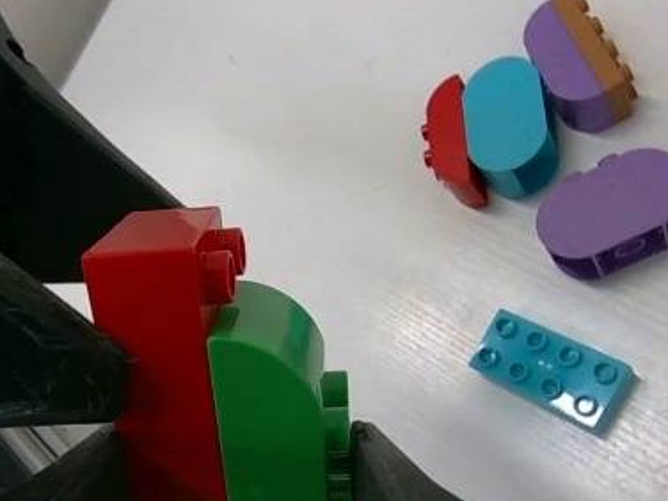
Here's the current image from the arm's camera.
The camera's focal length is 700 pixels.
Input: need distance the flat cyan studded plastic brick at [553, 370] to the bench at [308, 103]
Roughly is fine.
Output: 24 centimeters
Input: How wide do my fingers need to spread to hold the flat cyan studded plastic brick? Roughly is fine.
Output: 3 centimeters
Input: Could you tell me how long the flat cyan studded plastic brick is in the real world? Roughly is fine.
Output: 7 centimeters
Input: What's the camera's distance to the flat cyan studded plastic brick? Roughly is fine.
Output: 31 centimeters
